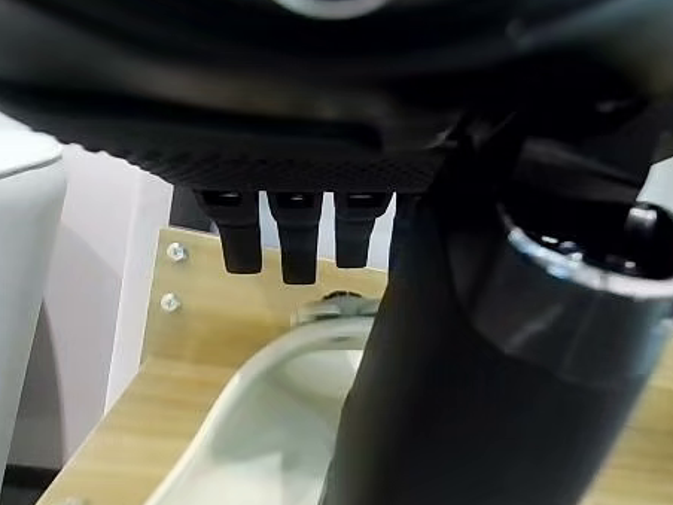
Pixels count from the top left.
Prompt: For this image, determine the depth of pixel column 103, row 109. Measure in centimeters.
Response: 5.7

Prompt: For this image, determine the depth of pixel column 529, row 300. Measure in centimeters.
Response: 4.6

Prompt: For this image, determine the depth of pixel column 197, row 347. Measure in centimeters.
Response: 28.0

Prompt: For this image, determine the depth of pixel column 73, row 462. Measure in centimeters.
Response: 15.7

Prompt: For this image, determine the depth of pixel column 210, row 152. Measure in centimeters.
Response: 6.9

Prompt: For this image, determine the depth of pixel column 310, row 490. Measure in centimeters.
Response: 13.9

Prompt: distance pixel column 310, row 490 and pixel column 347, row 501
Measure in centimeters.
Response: 8.0

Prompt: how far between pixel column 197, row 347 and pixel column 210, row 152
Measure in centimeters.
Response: 23.5

